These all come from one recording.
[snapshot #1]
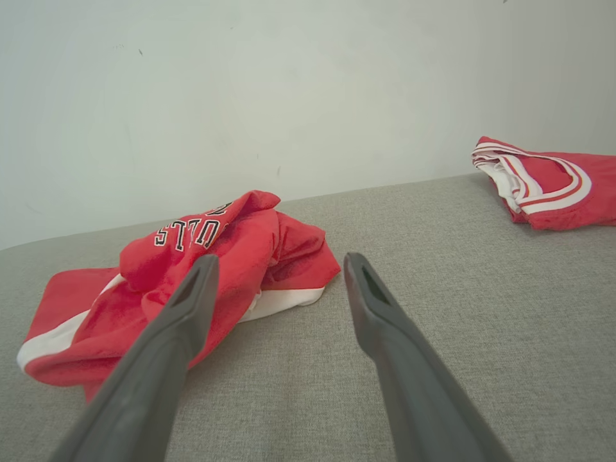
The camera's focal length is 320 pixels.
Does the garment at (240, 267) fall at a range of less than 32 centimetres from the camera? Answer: Yes
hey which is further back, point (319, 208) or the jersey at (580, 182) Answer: Point (319, 208)
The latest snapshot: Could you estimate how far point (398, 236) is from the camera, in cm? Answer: Approx. 30.6 centimetres
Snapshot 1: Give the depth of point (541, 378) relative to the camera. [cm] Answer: Approx. 16.7 centimetres
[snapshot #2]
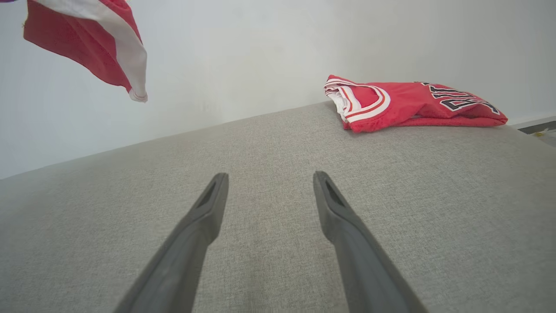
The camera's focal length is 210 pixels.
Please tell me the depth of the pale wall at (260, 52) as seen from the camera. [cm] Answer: Approx. 50.7 centimetres
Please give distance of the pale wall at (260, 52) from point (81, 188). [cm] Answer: Approx. 44.5 centimetres
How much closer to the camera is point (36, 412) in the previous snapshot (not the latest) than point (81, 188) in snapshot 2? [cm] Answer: 9.1 centimetres
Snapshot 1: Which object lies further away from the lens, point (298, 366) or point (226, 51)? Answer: Point (226, 51)
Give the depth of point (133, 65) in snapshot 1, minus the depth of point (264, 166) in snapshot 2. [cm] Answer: 28.4 centimetres
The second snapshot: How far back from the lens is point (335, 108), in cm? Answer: Approx. 38.0 centimetres
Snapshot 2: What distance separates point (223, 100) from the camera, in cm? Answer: Approx. 55.6 centimetres
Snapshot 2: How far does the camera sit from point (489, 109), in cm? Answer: Approx. 26.1 centimetres
